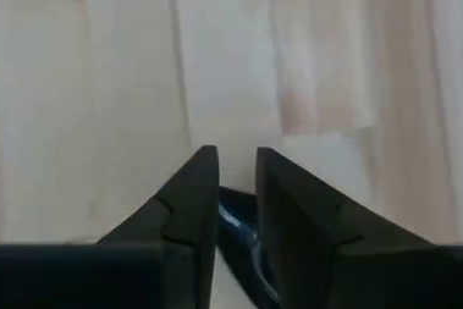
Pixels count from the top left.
Prompt: What advance is still needed to bring the fingertips level with the teardrop plate at 235,221 (centimetres)? Round it. Number only.
Response: 5

